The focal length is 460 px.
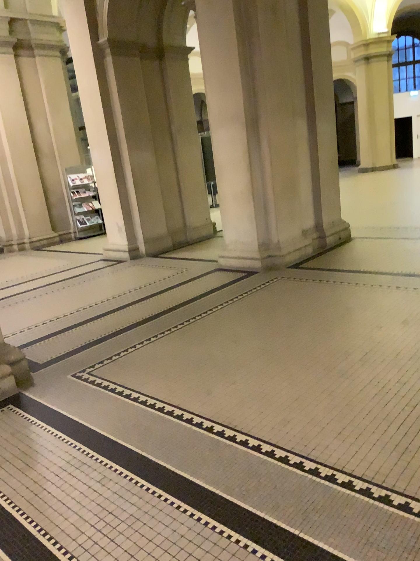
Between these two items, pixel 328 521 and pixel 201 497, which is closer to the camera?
pixel 328 521

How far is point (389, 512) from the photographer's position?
177 centimetres

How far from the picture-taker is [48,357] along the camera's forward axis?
3.77 m

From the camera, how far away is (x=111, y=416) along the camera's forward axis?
2734 mm

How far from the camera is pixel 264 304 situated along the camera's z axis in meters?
4.33

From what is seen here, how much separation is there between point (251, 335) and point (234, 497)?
178cm

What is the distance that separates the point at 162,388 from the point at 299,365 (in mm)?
913

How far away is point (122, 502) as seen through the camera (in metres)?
2.03

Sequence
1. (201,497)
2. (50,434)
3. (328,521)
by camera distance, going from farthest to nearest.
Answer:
1. (50,434)
2. (201,497)
3. (328,521)

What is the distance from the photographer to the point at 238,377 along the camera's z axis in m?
3.03

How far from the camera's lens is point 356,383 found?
2727 millimetres

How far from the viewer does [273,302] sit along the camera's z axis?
435cm

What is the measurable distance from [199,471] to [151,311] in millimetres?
2522

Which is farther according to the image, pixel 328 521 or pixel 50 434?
pixel 50 434

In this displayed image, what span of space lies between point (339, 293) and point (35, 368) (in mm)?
2737

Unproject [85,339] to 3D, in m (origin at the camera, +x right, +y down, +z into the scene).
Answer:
(-1.08, 0.57, 4.05)

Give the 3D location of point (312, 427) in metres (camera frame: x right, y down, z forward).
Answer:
(0.53, 0.78, 2.36)

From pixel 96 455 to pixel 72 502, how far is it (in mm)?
324

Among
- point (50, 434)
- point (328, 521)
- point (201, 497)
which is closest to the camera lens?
point (328, 521)

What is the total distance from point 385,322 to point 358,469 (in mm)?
1761

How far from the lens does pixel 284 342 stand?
346cm

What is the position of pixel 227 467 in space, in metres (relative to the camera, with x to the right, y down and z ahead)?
(0.09, 0.90, 2.17)
